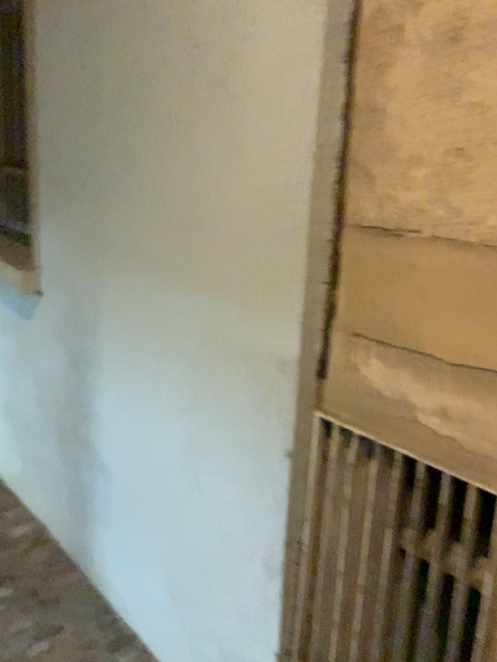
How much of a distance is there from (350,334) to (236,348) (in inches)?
13.1

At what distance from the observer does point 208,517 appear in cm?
182

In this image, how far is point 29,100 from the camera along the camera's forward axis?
307 cm

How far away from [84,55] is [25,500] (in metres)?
1.87

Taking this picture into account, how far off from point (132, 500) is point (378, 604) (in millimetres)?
1040

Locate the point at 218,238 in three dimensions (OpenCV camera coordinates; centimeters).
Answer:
(-7, -21, 167)

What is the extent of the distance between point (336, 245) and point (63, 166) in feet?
4.98

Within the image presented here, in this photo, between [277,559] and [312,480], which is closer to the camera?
[312,480]

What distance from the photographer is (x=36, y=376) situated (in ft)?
10.1

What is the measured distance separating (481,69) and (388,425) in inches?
24.0

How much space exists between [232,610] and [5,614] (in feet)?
3.26

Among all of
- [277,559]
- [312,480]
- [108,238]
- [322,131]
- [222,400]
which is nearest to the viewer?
[322,131]

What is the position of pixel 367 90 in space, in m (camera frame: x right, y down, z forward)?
(0.21, -0.42, 1.29)

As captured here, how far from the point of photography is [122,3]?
2.03 m

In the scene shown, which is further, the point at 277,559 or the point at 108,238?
the point at 108,238

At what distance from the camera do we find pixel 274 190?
57.5 inches

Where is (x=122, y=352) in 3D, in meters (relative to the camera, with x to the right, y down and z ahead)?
(-0.38, 0.06, 2.23)

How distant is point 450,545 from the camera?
1.26 meters

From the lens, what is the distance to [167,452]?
2007 millimetres

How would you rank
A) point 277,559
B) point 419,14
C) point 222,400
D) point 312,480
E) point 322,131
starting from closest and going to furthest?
1. point 419,14
2. point 322,131
3. point 312,480
4. point 277,559
5. point 222,400

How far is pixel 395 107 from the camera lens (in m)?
1.24

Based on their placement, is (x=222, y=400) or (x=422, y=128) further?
(x=222, y=400)

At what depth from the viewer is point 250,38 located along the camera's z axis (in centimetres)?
149
